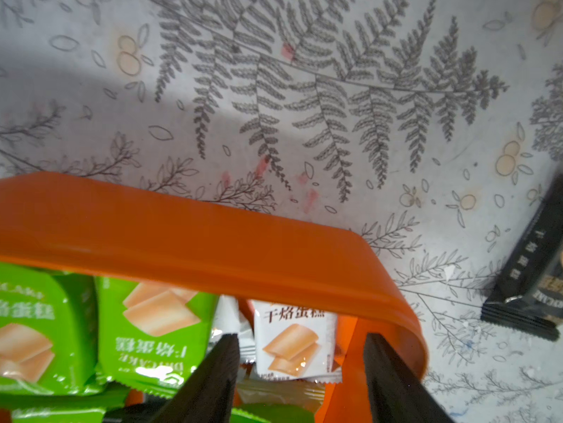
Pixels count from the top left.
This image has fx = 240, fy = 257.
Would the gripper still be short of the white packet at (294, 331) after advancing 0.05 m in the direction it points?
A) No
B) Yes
A

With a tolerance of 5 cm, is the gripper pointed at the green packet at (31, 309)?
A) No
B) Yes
A

